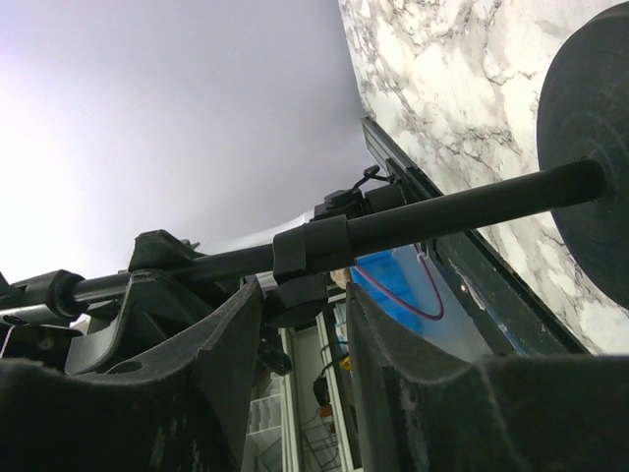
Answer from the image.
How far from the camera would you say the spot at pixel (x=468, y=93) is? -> About 287 millimeters
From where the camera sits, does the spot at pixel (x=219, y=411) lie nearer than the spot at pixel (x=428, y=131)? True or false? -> True
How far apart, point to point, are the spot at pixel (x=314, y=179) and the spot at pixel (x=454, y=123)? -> About 548 millimeters
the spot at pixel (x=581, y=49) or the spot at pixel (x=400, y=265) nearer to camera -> The spot at pixel (x=581, y=49)
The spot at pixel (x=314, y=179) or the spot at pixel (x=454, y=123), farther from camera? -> The spot at pixel (x=314, y=179)
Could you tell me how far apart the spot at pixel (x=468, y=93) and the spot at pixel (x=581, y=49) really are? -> About 160 millimeters
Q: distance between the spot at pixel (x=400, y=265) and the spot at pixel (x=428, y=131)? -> About 562 millimeters
